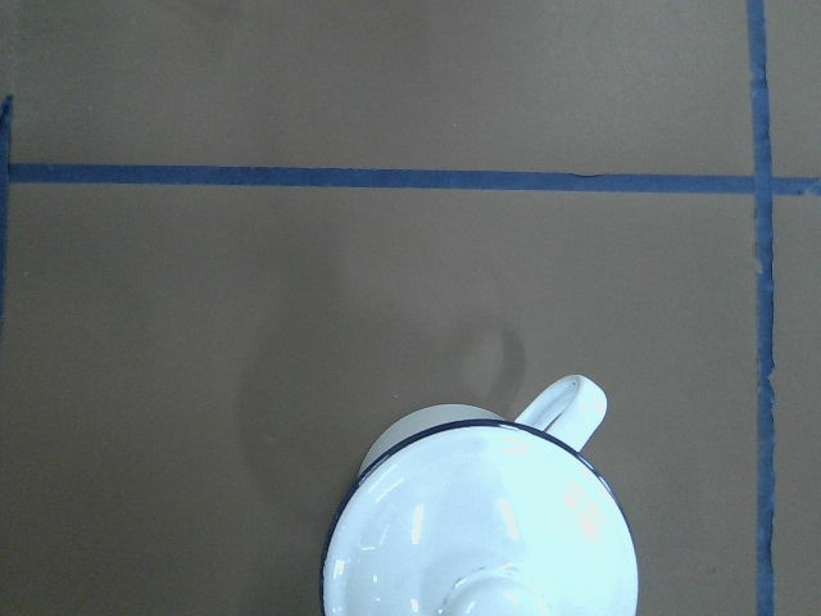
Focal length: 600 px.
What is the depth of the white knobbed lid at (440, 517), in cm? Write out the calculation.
Real size ~ 9.9 cm
Opposite edges: (338, 517), (624, 517)
Apparent size = 624 - 338 = 286 px
Depth = focal length * real size / apparent size = 600 * 9.9 / 286 = 20.8 cm
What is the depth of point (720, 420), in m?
0.32
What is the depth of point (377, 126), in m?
0.31
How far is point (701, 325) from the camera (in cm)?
31.6
